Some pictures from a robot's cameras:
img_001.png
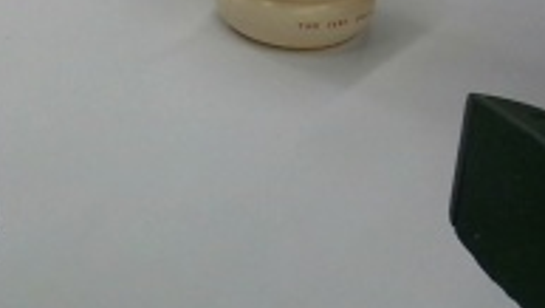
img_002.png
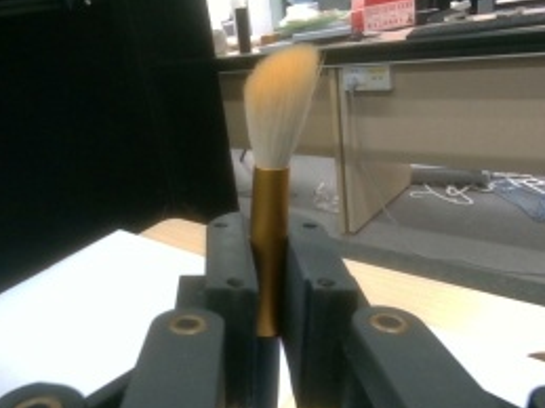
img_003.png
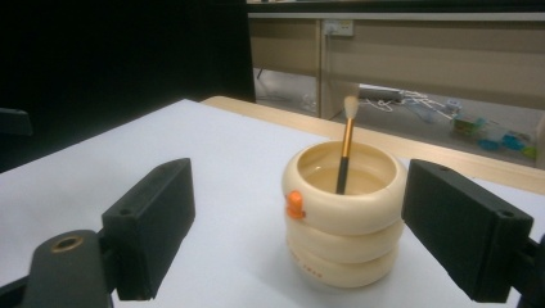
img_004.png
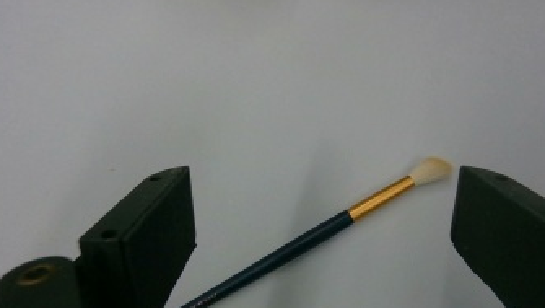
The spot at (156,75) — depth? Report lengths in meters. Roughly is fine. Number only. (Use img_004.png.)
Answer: 0.22
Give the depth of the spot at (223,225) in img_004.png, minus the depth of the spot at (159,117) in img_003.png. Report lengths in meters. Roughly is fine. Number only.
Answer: -0.40
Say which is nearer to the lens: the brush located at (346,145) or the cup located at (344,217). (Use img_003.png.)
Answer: cup
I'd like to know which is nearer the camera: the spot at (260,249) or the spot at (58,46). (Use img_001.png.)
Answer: spot at (260,249)
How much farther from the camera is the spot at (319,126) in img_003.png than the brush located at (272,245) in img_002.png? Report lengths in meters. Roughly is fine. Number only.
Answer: 0.45
